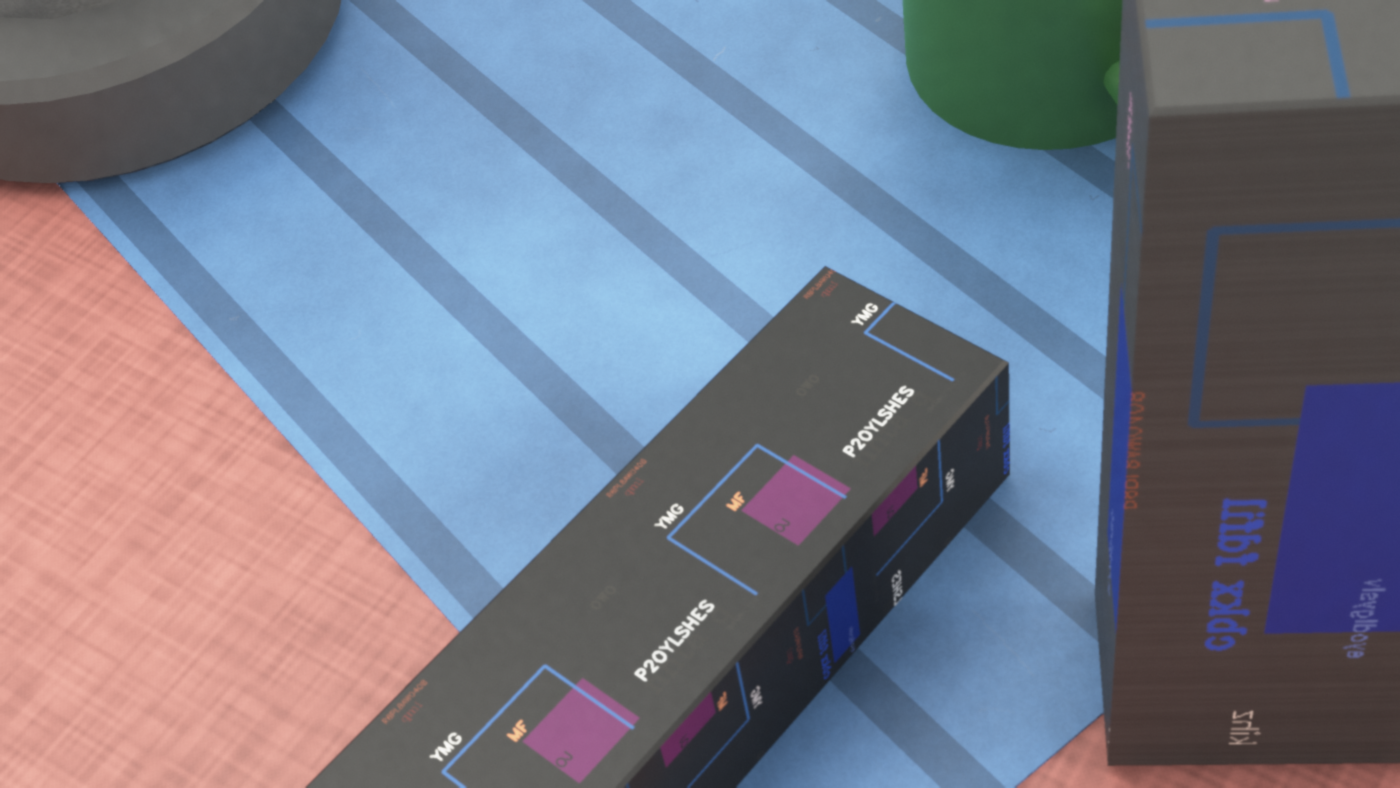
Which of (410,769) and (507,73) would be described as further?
(507,73)

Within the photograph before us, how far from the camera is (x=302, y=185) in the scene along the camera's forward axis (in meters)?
0.509

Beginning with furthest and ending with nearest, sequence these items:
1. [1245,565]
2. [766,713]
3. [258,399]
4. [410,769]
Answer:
[258,399], [766,713], [410,769], [1245,565]

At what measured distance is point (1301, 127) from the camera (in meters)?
0.253

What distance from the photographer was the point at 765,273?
0.471 metres

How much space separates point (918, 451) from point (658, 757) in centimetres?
7.8

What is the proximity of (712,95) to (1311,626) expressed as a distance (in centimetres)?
22.7

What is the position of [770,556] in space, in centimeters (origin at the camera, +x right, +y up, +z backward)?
(1.3, -3.0, -37.5)

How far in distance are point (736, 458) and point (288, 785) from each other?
110 mm

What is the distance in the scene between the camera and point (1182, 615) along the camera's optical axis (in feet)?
1.118

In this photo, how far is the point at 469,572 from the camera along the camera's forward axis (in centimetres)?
42.9

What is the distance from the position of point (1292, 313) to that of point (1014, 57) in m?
0.196

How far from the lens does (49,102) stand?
1.619 feet

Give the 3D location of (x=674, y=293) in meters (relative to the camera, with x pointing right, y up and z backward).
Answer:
(-0.006, 0.023, -0.471)

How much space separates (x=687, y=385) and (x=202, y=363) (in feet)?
0.380

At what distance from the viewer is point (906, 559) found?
403 millimetres

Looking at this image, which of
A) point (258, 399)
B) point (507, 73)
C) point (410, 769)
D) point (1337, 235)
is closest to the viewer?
point (1337, 235)

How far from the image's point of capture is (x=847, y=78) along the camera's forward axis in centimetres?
50.9

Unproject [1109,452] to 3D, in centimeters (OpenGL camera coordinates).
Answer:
(7.0, -1.0, -34.8)

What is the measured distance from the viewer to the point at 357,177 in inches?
20.01

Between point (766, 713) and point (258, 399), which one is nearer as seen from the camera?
point (766, 713)

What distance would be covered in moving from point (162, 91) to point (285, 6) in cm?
3.9
